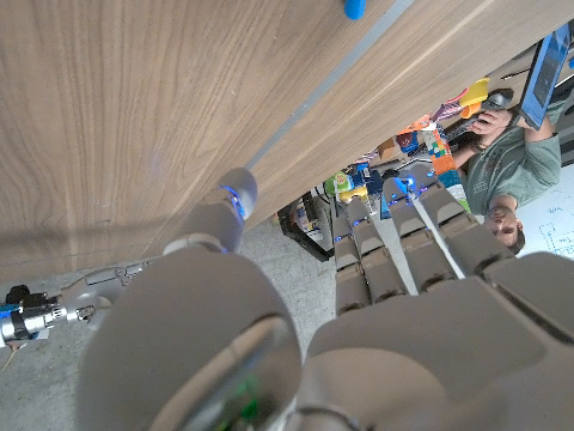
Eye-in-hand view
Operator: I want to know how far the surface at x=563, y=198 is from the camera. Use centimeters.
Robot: Approx. 133.6 cm
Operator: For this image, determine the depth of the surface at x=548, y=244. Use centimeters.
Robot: Approx. 140.0 cm
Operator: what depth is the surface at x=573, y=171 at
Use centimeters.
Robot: Approx. 129.8 cm
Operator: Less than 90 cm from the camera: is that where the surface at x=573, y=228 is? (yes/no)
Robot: No
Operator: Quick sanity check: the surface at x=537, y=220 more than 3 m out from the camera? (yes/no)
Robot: No
